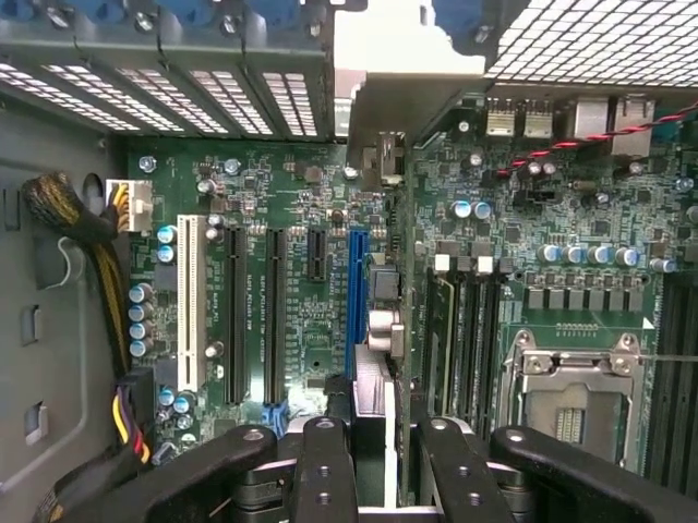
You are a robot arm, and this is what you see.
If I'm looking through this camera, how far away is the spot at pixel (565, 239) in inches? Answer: 8.6 in.
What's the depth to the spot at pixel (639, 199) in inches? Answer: 8.6 in.
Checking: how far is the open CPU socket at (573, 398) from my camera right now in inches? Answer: 8.8 in.
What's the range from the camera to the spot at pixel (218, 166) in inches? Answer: 8.4 in.
